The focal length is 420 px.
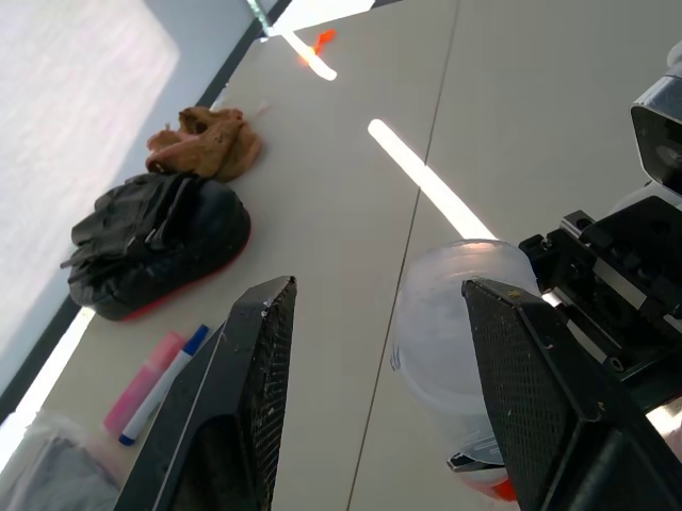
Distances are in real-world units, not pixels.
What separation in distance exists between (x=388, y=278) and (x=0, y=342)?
0.59 meters

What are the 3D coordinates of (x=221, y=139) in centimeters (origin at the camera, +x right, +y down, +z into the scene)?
(-16.1, -16.0, 56.5)

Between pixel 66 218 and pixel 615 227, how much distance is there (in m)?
0.76

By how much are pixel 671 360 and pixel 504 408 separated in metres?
0.07

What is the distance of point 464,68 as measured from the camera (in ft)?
1.65

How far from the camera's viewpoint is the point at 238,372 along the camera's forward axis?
64 mm

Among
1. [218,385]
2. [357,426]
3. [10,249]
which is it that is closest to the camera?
[218,385]

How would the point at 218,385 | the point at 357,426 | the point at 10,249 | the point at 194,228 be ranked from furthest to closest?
the point at 10,249 > the point at 194,228 > the point at 357,426 > the point at 218,385

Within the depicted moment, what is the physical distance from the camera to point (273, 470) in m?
0.08

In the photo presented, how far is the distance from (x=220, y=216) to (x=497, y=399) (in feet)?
1.35

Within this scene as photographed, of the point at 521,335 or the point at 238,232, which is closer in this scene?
the point at 521,335

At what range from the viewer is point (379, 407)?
32.1cm

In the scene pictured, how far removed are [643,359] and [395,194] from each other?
1.075 feet

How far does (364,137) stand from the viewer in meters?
0.51

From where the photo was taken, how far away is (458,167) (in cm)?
42.1

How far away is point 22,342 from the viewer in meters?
0.62

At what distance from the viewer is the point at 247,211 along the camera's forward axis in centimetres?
51.8

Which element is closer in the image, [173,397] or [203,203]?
[173,397]

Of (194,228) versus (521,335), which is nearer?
(521,335)

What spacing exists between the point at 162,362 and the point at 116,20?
2.163ft

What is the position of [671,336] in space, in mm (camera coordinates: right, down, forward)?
(98, 23, 123)

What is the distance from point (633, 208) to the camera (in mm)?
138

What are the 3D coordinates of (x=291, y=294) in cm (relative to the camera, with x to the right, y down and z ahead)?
(-1.2, 0.9, 10.0)
